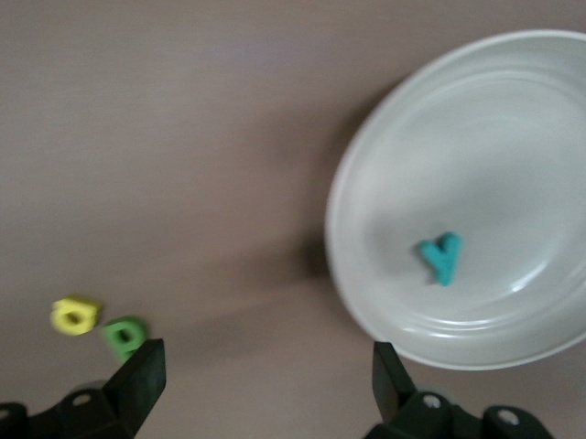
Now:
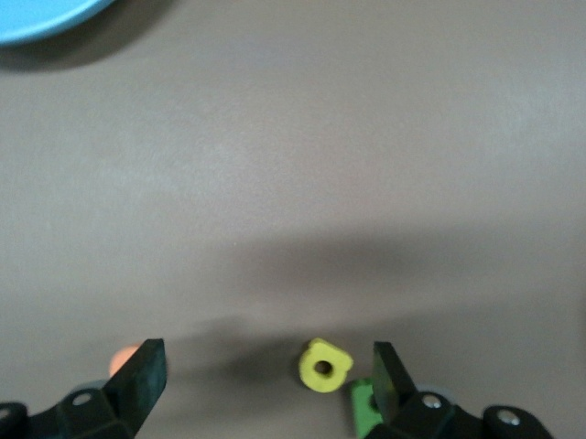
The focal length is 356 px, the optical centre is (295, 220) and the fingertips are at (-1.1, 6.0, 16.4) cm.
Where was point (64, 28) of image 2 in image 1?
out of view
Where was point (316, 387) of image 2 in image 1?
[69, 332]
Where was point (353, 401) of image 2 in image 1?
[102, 337]
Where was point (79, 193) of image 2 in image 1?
out of view
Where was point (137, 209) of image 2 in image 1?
out of view
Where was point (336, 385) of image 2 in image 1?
[87, 329]
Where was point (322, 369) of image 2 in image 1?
[72, 319]
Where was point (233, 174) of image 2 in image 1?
out of view
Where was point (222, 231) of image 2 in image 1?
out of view
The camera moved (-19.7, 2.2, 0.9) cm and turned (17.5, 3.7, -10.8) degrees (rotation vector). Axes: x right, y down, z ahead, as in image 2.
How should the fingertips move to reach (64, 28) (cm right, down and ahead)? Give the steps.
Same point in image 1: out of view, so can't triangulate
Estimated depth ~ 16.1 cm
Right of the camera ~ -10.6 cm
Down from the camera ~ -8.8 cm
Offset = (right, down, depth) - fingertips = (-10.6, -8.8, 16.1) - (-1.1, 6.0, 16.4) = (-9.5, -14.8, -0.3) cm
Between the fingers? no
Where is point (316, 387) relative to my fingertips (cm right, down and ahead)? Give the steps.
Same point in image 1: (69, 332)
Lens distortion: small
Without the rotation = (69, 332) rotated by (-17.5, -3.7, 10.8) degrees = (-33, 418)
Shift in x = -33 - 316 = -349 px
Pixels from centre = -33 - 295 = -328 px
Depth = (focal length * move right - pixels from centre * move ahead) / shift = (356 * (-19.7) - (-328) * 0.9) / (-349) = (-7013.2 - (-295.2)) / (-349) = -6718 / (-349) = 19.2 cm
Right of the camera = (x - centre x) * depth / focal length = (316 - 295) * 19.2 / 356 = 1.1 cm
Down from the camera = (y - centre y) * depth / focal length = (387 - 220) * 19.2 / 356 = 9.0 cm
Offset = (right, down, depth) - fingertips = (1.1, 9.0, 19.2) - (-1.1, 6.0, 16.4) = (2.2, 3.0, 2.8) cm
Between the fingers? no
